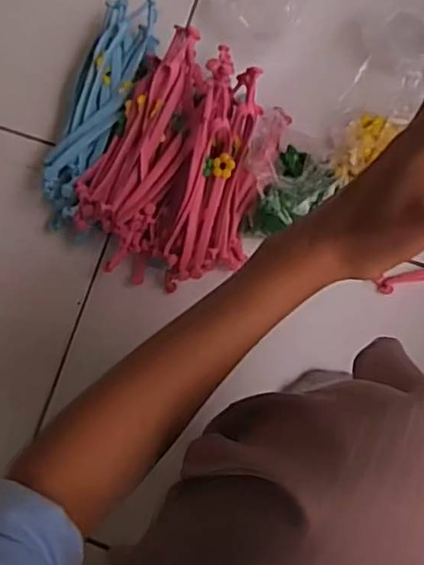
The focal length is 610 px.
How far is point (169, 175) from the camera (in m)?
0.572
